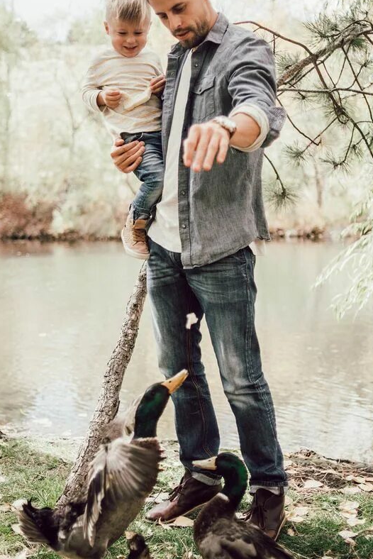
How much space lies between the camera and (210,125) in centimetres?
170

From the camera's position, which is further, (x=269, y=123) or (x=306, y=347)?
(x=306, y=347)

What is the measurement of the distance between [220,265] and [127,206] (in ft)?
57.1

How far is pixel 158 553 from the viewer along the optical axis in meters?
2.47

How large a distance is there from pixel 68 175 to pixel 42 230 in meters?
1.80

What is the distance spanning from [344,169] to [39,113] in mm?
18262

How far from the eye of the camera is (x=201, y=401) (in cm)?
265

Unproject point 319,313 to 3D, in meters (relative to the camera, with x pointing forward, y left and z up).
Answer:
(10.32, -1.98, -0.50)

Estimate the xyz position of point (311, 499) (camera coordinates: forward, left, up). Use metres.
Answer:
(3.01, -0.54, -0.95)

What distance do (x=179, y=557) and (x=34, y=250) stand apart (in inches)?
632

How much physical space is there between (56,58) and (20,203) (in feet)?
16.5

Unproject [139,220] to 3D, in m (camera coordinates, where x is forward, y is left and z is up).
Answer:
(2.48, 0.17, 0.21)

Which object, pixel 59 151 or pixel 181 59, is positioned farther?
pixel 59 151

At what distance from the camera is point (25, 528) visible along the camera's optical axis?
218 centimetres

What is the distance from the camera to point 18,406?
6.16 metres

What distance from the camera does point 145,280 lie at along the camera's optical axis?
3257 millimetres

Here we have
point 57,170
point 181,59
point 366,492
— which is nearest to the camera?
point 181,59

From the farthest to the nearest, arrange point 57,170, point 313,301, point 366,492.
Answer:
point 57,170 → point 313,301 → point 366,492

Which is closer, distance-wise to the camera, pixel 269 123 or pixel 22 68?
pixel 269 123

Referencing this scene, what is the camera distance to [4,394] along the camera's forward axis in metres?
6.50

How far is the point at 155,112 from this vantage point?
250cm

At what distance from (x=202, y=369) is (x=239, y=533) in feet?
2.34

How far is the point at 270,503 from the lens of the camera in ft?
8.10
